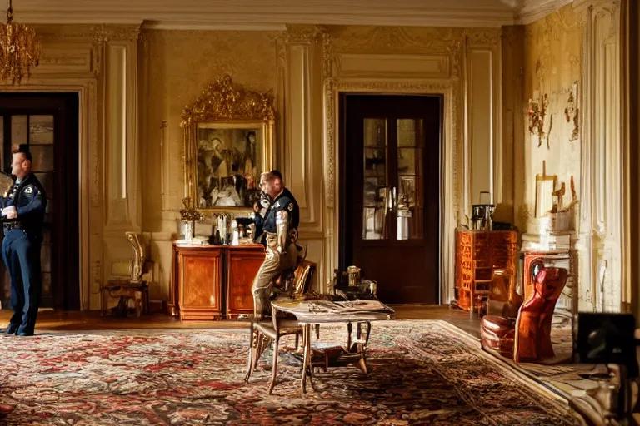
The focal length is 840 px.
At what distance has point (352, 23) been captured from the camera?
431 inches

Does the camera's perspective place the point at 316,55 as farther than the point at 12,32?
Yes

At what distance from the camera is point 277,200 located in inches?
288

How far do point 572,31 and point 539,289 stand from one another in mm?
3912

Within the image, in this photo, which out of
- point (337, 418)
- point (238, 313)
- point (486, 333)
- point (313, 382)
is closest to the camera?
point (337, 418)

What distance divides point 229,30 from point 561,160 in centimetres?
451

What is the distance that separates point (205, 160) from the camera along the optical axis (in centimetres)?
1082

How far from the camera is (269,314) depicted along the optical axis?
7.08 m

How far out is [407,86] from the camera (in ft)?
36.3

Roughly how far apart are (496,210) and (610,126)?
2534 mm

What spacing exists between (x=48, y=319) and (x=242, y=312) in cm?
233

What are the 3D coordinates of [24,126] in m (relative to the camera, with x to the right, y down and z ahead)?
(-3.80, -1.12, 10.77)

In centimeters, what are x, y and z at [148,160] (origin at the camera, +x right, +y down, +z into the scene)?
(-222, -68, 1087)

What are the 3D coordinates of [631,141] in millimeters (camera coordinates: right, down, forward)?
(1561, -361, 4203)

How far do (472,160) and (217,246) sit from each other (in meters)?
3.62

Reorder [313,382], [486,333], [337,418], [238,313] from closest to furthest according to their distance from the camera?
[337,418]
[313,382]
[486,333]
[238,313]

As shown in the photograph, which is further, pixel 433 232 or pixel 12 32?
pixel 433 232

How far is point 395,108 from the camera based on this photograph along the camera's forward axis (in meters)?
11.2

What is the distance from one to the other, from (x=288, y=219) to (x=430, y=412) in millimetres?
2175

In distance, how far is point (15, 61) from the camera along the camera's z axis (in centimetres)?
862

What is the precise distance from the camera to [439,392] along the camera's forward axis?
6312 mm

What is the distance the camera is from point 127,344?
27.1ft

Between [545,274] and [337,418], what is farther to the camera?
[545,274]
